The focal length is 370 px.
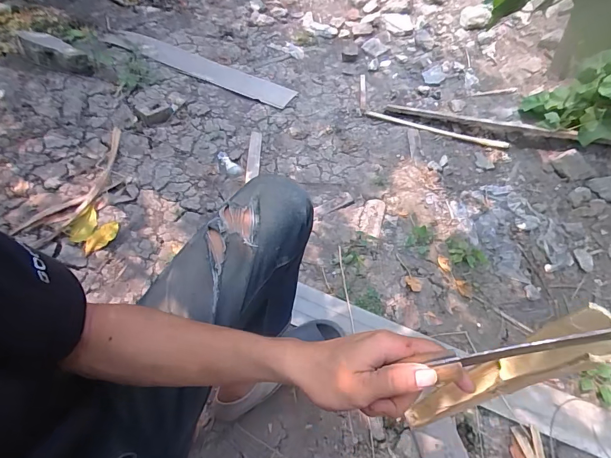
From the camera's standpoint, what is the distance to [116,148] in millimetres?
1164

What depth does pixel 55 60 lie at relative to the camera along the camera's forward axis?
1.339 metres

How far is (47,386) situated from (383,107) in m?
1.307

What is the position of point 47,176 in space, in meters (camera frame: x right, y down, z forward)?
(-0.726, -0.148, 1.054)

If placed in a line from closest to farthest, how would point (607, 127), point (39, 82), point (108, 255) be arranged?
point (108, 255) → point (607, 127) → point (39, 82)

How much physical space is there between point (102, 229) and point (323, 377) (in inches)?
34.62

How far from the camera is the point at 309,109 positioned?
1.365m

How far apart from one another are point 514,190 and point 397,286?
0.553m

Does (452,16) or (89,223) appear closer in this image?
(89,223)

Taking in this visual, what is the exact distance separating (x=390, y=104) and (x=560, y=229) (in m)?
0.701

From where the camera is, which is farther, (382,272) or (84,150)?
(84,150)

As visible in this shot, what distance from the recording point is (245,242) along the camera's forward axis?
0.499 m

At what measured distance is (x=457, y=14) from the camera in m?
1.590

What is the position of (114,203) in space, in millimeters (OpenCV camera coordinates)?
(-534, -70, 1049)

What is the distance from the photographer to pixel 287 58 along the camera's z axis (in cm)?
150.0

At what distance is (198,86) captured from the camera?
53.63 inches

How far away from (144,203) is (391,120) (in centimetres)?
87.8

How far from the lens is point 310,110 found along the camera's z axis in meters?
1.365

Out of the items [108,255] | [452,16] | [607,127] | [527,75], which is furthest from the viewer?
[452,16]

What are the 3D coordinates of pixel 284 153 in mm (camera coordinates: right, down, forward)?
(-69, -249, 1241)

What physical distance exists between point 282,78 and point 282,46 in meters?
0.202

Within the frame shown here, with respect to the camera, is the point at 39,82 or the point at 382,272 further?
the point at 39,82

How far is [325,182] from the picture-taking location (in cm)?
119.1
